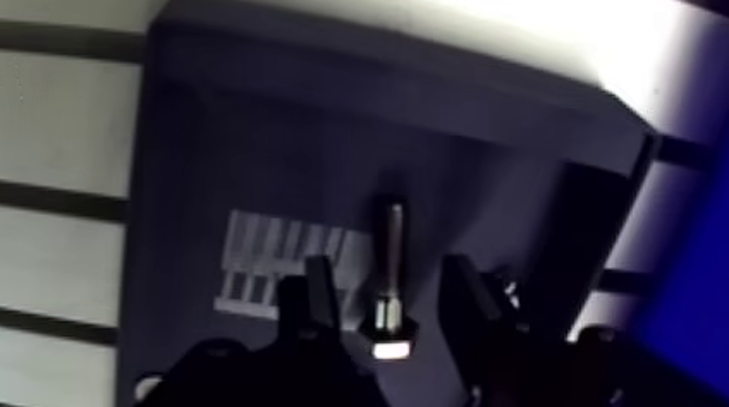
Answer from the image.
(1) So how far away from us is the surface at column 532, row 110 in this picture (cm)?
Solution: 14.9 cm
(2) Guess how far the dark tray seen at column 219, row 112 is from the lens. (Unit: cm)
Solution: 16.6 cm
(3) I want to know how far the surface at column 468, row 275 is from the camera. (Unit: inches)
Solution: 6.5 in
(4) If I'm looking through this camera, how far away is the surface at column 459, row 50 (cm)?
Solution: 16.5 cm
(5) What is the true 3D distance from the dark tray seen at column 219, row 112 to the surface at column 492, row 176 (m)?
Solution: 0.077 m
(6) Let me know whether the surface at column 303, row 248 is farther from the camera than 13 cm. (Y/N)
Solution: Y
